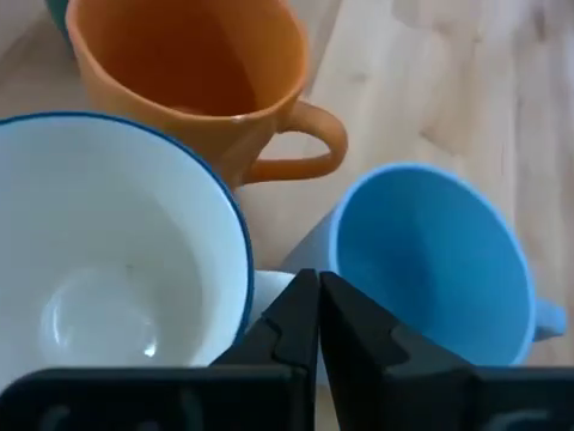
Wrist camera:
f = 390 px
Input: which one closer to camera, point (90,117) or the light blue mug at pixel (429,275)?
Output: point (90,117)
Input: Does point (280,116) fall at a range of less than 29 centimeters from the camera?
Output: Yes.
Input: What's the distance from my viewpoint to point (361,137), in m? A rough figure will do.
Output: Depth: 0.28 meters.
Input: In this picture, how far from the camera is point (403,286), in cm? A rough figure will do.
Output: The depth is 21 centimeters.
